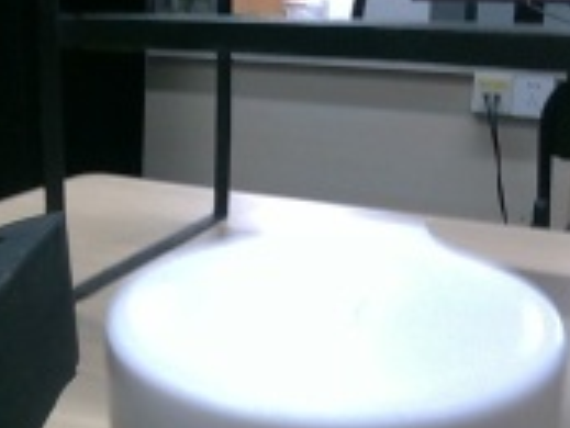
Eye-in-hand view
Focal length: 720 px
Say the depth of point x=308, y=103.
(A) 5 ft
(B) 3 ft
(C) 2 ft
A
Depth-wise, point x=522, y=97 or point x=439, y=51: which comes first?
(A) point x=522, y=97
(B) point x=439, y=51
B
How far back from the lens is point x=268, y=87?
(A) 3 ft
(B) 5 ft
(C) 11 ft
B
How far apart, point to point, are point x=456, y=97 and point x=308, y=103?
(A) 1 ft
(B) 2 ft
A
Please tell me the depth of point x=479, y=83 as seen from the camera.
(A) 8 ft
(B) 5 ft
B
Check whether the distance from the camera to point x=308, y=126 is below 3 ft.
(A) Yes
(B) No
B
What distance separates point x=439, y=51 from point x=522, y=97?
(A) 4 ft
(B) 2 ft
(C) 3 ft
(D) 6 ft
A
